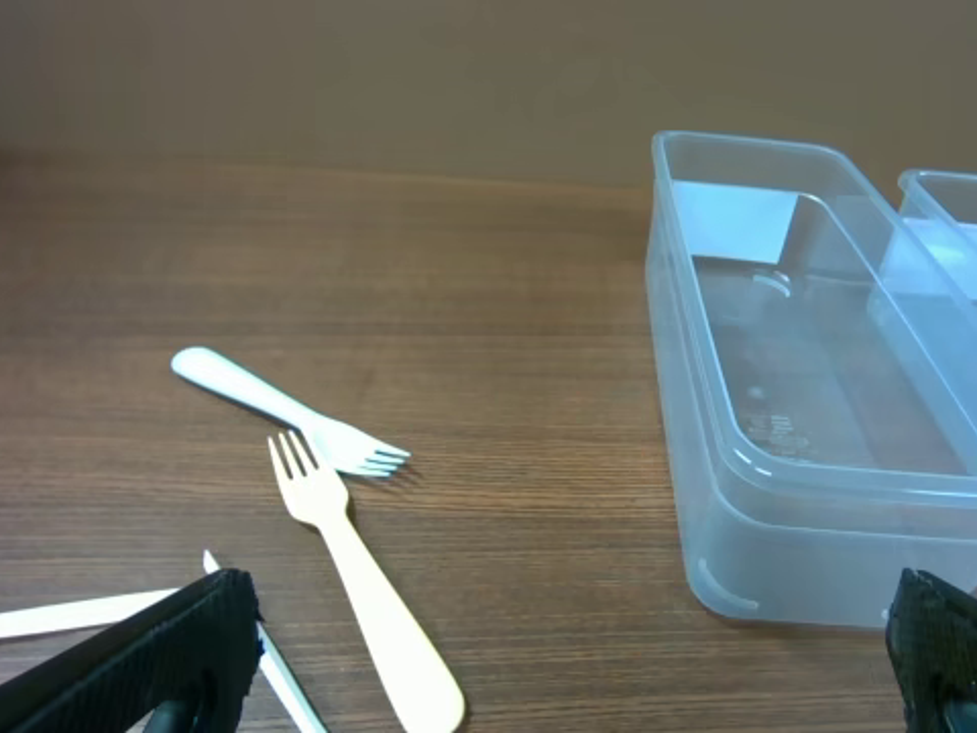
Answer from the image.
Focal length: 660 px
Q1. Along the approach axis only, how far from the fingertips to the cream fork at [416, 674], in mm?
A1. Approx. 95mm.

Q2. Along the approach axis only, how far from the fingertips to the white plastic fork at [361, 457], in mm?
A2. Approx. 196mm.

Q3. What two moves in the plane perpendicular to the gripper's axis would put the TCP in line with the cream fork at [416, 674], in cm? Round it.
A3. It's 6cm to the left and 13cm down.

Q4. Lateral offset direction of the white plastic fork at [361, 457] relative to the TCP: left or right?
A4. Left, as far as I can tell.

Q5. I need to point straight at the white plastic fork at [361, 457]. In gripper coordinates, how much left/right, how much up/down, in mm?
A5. Go 104mm to the left and 107mm down.

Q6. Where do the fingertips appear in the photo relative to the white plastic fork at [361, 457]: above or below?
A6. In the photo, the fingertips are below the white plastic fork at [361, 457].

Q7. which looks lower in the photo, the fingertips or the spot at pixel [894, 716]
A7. The spot at pixel [894, 716] is lower in the photo.

